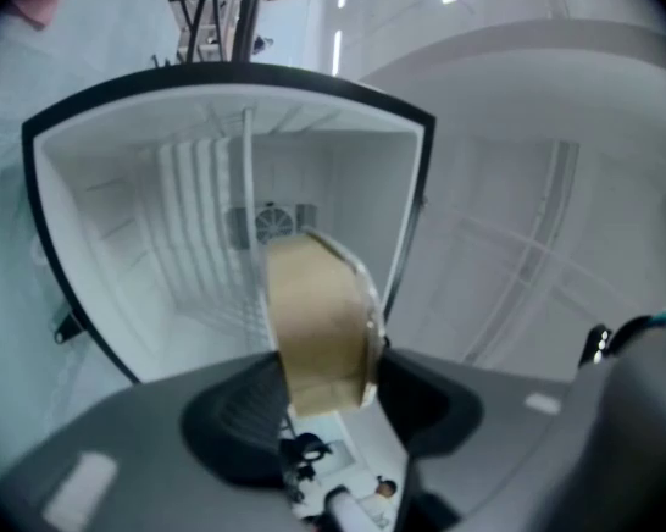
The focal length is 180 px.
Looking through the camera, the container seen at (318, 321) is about 80 mm away.
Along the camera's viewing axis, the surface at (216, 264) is 348 mm out.
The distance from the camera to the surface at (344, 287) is 87 mm.
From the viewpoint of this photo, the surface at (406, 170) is 210 mm away.
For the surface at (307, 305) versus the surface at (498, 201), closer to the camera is the surface at (307, 305).
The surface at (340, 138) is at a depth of 263 mm.
